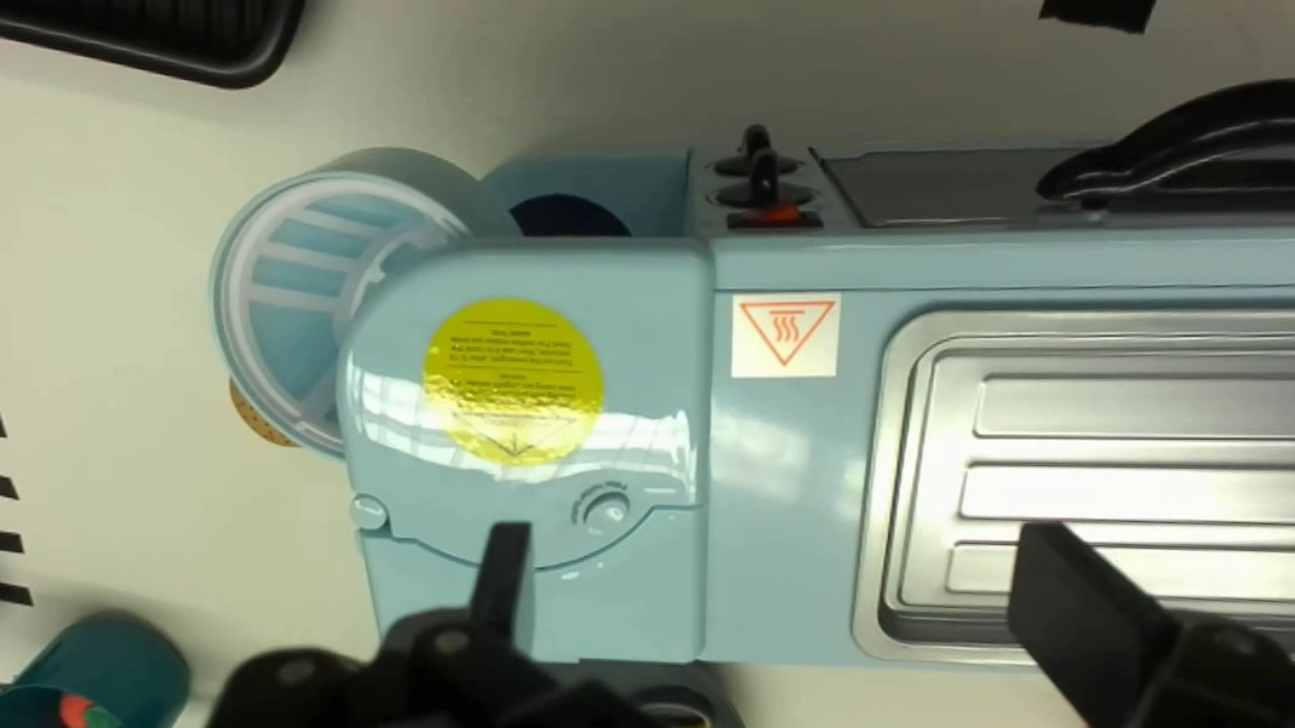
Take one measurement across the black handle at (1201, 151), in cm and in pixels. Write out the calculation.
Real span ≈ 3.1 cm
Endpoints: (1200, 96), (1203, 193)
Span in pixels = sqrt((1203 - 1200)^2 + (193 - 96)^2) = 97 px
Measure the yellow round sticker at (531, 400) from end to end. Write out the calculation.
Real span ≈ 6.4 cm
Endpoints: (449, 318), (577, 446)
Span in pixels = sqrt((577 - 449)^2 + (446 - 318)^2) = 181 px
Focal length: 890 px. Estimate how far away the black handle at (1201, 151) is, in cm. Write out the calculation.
Depth = focal length * real span / span in pixels = 890 * 3.1 / 97 = 28.4 cm
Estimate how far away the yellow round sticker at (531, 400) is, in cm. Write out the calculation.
Depth = focal length * real span / span in pixels = 890 * 6.4 / 181 = 31.5 cm
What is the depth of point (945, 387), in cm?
30.2
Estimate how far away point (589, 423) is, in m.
0.318
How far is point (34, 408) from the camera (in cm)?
58.4
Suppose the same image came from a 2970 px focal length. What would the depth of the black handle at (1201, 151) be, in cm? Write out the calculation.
Depth = focal length * real span / span in pixels = 2970 * 3.1 / 97 = 94.9 cm
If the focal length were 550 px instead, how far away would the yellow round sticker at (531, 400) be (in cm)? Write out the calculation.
Depth = focal length * real span / span in pixels = 550 * 6.4 / 181 = 19.4 cm
